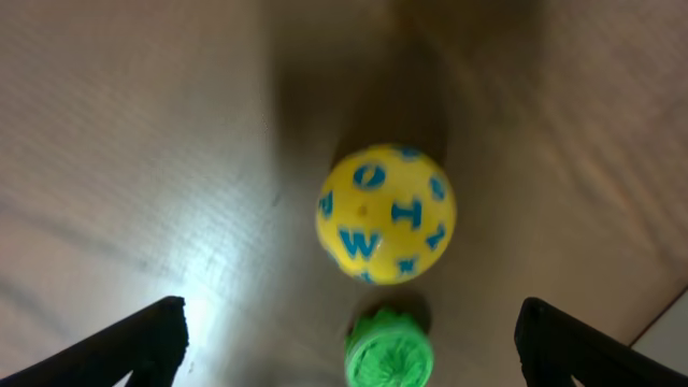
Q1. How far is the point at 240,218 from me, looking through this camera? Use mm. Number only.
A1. 196

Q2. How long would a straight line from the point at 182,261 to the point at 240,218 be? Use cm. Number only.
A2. 4.1

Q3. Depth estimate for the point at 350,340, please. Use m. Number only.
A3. 0.208

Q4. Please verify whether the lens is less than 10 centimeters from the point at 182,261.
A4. No

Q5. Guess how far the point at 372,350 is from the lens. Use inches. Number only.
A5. 7.7

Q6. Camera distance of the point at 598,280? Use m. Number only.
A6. 0.238

